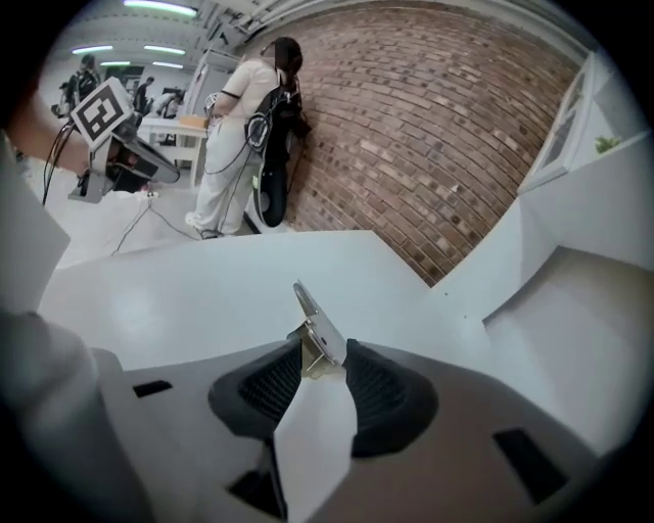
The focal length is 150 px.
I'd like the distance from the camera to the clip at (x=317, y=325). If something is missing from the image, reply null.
approx. 171 mm
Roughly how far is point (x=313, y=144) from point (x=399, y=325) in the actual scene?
approx. 1121 mm
